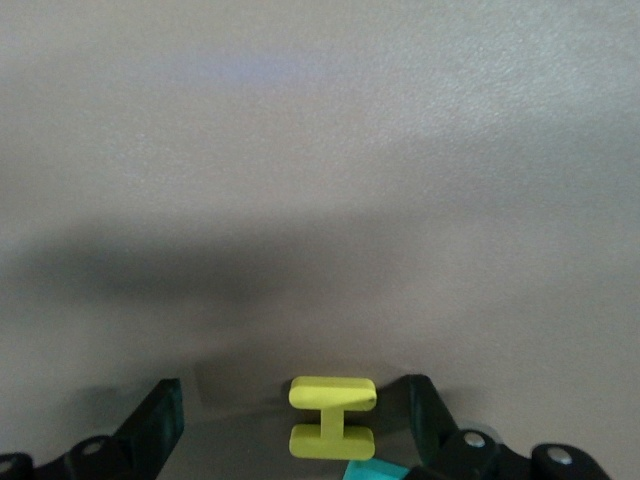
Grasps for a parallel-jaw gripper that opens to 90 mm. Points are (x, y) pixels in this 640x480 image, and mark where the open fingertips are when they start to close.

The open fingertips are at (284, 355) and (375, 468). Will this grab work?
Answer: Yes

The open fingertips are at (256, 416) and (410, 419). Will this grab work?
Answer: Yes

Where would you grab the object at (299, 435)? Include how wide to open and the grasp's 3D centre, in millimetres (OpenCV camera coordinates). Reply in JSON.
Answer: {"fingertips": [[261, 410], [402, 414]], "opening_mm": 52, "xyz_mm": [3, 64, 144]}

